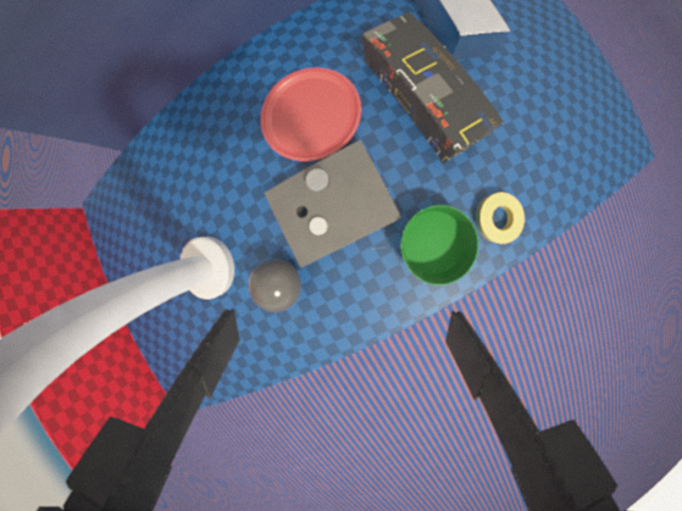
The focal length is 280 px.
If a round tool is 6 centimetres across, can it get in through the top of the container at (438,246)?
Yes
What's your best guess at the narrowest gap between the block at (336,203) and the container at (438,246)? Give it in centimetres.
1 centimetre
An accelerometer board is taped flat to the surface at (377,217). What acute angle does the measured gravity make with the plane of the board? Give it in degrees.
90°
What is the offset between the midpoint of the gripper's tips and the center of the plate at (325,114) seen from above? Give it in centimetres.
21 centimetres
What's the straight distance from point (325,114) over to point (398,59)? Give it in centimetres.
12 centimetres
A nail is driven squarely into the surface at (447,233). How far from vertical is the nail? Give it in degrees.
0°
